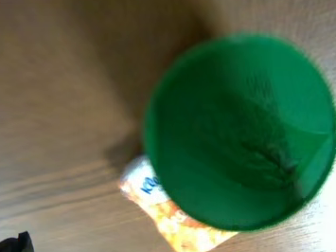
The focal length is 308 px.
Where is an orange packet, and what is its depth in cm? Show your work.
Location: (181, 227)
Endpoints: (123, 175), (212, 248)
Apparent size = √((212 − 123)² + (248 − 175)²) = 115 px
Actual size ≈ 7.6 cm
Depth = focal length × actual size / apparent size = 308 × 7.6 / 115 = 20.4 cm
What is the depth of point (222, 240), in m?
0.20
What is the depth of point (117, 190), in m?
0.22
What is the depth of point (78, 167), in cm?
20.8
